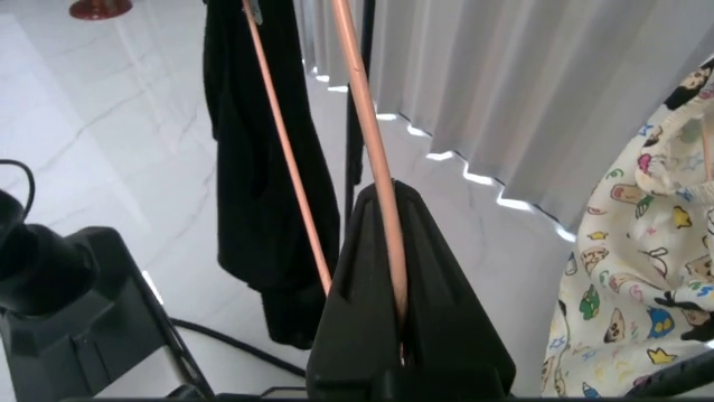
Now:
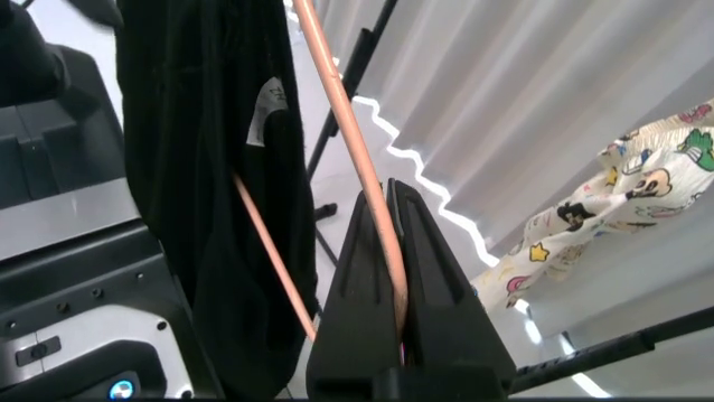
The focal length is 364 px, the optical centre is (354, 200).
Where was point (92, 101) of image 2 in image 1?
[120, 276]
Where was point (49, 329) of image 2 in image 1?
out of view
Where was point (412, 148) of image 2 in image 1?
[451, 149]
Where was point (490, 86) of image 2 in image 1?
[506, 70]
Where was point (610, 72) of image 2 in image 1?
[633, 18]
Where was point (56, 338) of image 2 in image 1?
out of view
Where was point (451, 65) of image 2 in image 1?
[459, 61]
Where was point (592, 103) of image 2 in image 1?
[623, 56]
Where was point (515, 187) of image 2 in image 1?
[567, 163]
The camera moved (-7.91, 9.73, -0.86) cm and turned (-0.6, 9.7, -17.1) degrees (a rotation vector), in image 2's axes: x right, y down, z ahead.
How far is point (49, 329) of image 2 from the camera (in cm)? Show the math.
In image 1: out of view, so can't triangulate
Estimated depth: about 28.6 cm
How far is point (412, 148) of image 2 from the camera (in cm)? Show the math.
In image 1: (451, 149)
Lens distortion: small
With the camera's turn undone = (451, 149) rotated by (0.6, -9.7, 17.1) degrees = (399, 168)
Shift in y = 168 - 148 = 20 px
Pixels from centre = 168 - 200 = -32 px
Depth = (focal length * move down - pixels from centre * move ahead) / shift = (364 * 9.73 - (-32) * (-0.86)) / 20 = (3541.72 - 27.52) / 20 = 3514.2 / 20 = 175.7 cm
